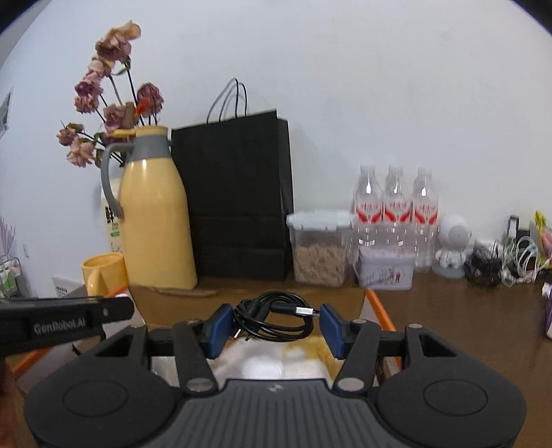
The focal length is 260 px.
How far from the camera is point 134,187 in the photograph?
373mm

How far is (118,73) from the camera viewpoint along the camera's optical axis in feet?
1.04

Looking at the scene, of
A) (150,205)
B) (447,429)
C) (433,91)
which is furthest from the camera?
(433,91)

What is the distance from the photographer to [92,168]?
68.7 cm

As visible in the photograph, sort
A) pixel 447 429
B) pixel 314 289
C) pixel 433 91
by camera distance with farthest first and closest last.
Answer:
pixel 433 91 > pixel 314 289 > pixel 447 429

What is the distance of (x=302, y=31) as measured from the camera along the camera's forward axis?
1.440 ft

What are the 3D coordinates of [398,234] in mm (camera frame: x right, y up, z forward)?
(248, 30, 482)

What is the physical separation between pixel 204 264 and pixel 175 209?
15.9 centimetres

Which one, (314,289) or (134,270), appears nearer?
(314,289)

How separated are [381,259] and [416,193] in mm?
181

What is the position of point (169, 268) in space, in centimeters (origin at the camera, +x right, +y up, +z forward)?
(-18.8, -3.4, 42.3)

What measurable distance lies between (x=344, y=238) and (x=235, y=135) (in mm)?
282

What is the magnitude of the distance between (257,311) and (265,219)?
1.133 ft

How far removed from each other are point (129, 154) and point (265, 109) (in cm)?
31.4

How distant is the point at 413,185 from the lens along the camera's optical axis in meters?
0.48

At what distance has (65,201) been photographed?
767 mm

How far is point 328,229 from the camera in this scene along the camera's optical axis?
419 millimetres

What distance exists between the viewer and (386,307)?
0.38 meters

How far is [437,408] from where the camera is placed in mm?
41

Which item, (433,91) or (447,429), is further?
(433,91)

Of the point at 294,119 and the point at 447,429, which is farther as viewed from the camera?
the point at 294,119

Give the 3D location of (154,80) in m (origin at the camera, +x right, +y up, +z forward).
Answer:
(-0.349, 0.479, 0.552)

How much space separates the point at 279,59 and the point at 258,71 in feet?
0.19
